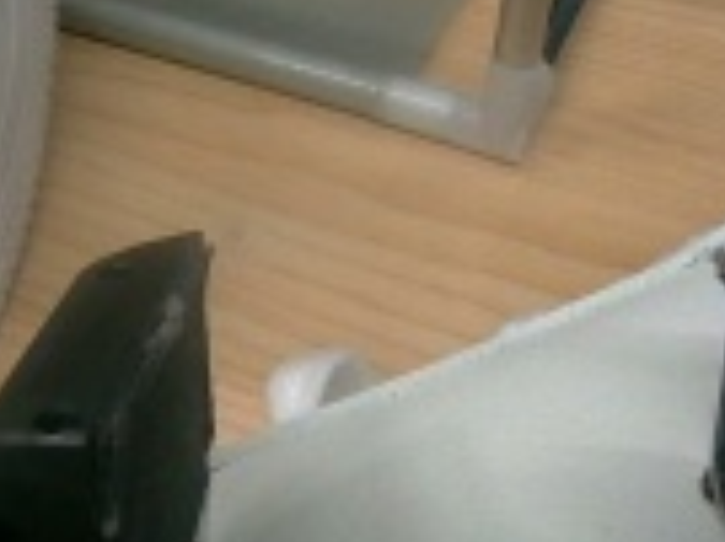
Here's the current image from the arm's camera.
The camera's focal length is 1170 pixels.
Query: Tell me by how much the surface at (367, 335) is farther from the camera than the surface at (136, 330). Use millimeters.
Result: 144mm
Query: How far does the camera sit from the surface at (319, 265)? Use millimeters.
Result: 244mm
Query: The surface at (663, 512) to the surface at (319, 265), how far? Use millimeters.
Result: 139mm
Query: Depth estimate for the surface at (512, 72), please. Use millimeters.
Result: 253mm
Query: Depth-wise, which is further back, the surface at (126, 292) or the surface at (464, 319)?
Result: the surface at (464, 319)
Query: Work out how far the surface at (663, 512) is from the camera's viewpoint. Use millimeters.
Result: 113mm
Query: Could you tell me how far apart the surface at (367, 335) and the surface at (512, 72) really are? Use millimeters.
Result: 67mm
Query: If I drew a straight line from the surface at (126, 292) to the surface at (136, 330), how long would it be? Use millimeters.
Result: 8mm
